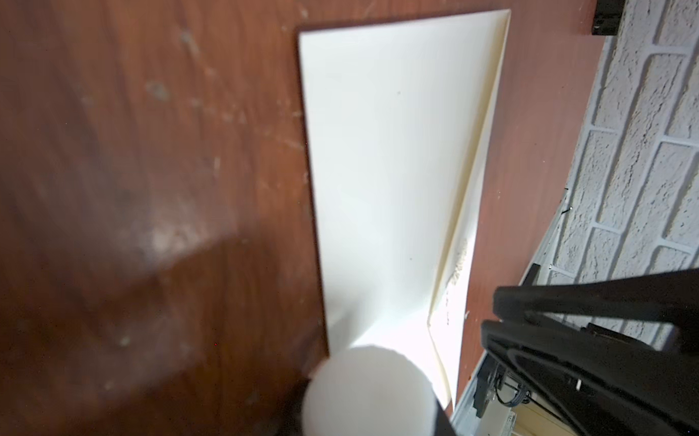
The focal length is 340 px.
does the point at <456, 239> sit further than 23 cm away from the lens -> No
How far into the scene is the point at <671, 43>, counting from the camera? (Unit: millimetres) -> 433 mm
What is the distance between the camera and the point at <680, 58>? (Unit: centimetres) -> 43.4 cm
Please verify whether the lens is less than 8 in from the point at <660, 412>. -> Yes
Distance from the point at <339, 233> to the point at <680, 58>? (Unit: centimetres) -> 60.7 cm
